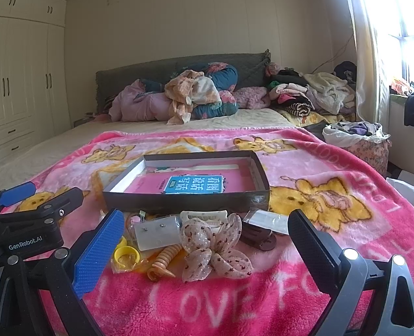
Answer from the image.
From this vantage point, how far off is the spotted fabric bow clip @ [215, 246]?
24.7cm.
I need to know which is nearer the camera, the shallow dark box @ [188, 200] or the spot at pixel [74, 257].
The spot at pixel [74, 257].
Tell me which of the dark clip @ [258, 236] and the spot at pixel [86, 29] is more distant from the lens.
The spot at pixel [86, 29].
